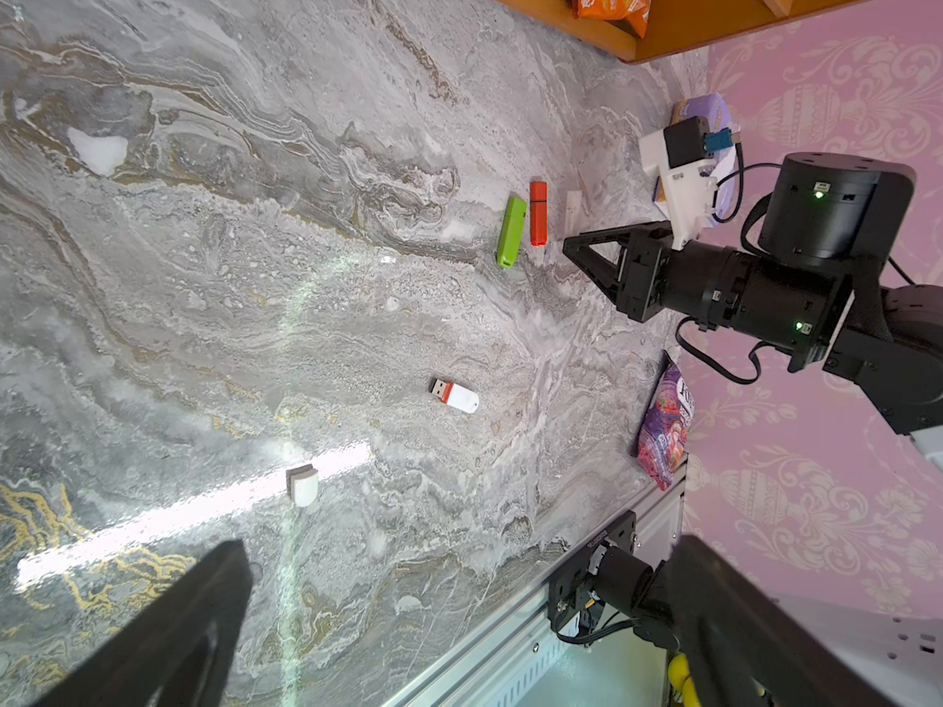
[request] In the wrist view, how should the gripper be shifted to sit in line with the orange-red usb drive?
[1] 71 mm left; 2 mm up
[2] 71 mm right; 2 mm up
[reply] [2] 71 mm right; 2 mm up
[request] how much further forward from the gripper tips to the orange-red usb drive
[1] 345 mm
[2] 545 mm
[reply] [1] 345 mm
